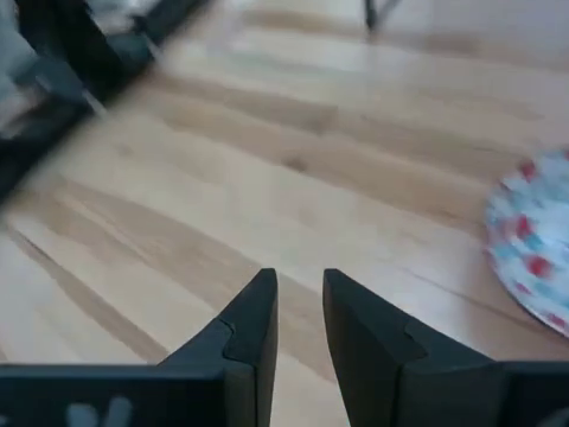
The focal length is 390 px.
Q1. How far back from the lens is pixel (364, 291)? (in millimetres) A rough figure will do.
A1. 89

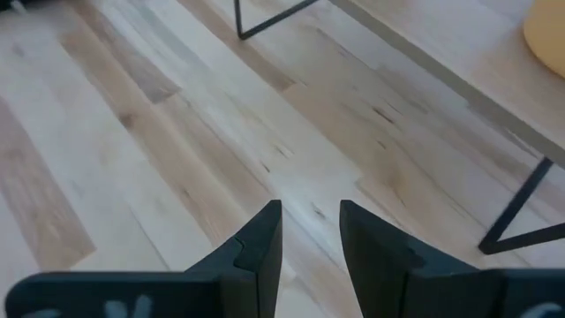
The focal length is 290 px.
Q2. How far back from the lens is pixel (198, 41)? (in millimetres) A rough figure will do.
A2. 408

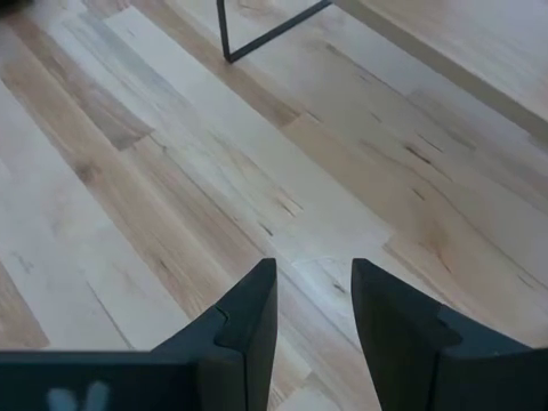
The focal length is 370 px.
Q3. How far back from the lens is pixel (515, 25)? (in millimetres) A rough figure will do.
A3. 223

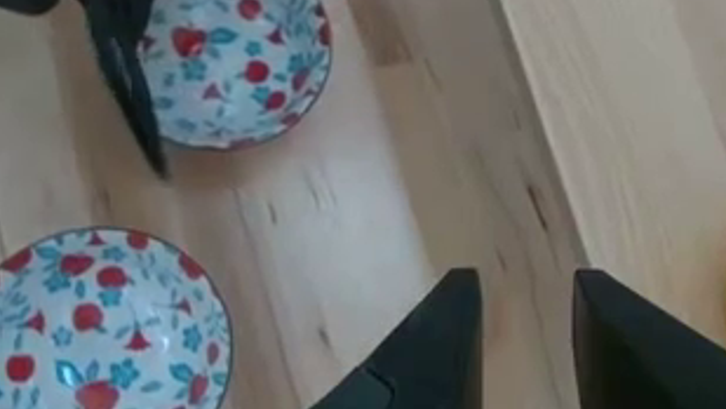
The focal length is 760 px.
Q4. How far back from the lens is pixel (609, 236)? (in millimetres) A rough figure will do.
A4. 328

